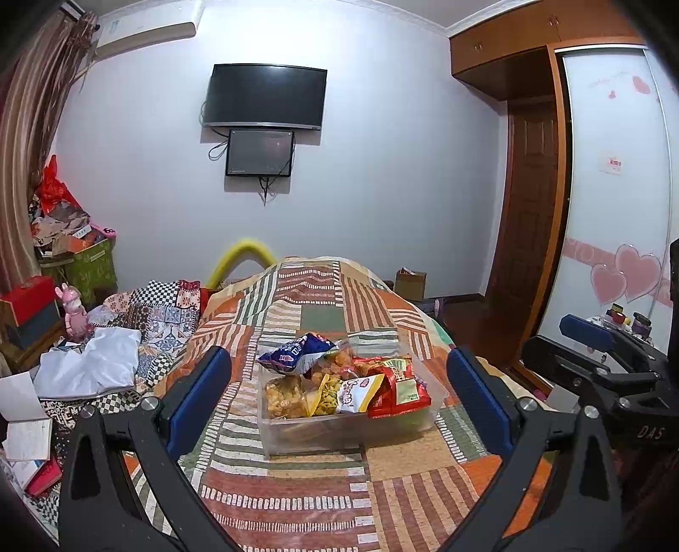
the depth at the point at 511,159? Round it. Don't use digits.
one hundred eighty-three centimetres
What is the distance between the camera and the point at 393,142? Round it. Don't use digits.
one hundred sixty-five centimetres
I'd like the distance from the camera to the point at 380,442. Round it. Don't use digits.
thirty-one centimetres
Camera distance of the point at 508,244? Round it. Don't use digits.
one hundred ninety-seven centimetres
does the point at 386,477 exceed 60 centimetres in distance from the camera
no
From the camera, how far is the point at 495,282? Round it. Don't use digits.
two hundred fifteen centimetres
